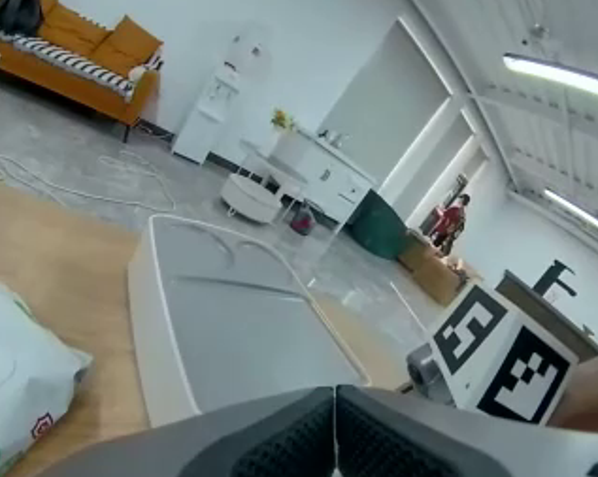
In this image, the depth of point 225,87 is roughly 2.26m.
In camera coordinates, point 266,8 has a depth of 2.27m.
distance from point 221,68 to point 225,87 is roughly 0.16m
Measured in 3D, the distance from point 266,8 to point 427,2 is 1.81m.
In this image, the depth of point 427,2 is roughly 2.50m.
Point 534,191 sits 4.48m from the camera.
